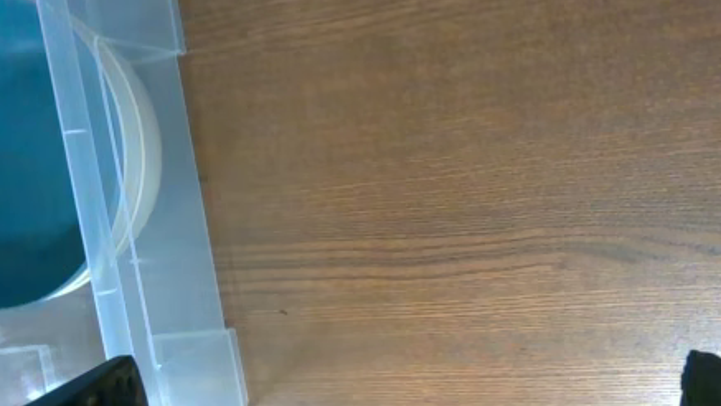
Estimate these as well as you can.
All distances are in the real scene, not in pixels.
Tell me the distance between point (566, 164) and point (155, 157). A rough figure will do. 264 millimetres
Which is nearer in depth, point (266, 149) or point (672, 83)? Point (672, 83)
dist point (551, 299) to point (80, 111)? A rough figure will do. 297 millimetres
How far back from point (551, 299) is point (198, 187) along the optical axis? A rough figure will do. 56 millimetres
